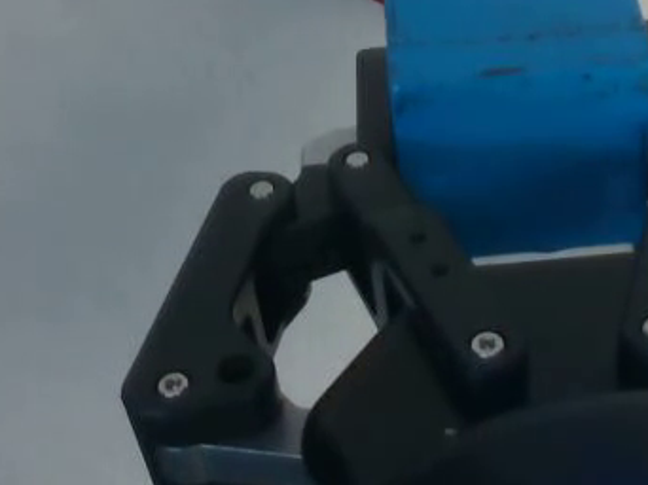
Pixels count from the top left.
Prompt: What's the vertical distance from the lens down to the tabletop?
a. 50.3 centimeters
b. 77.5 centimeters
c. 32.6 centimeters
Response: c.

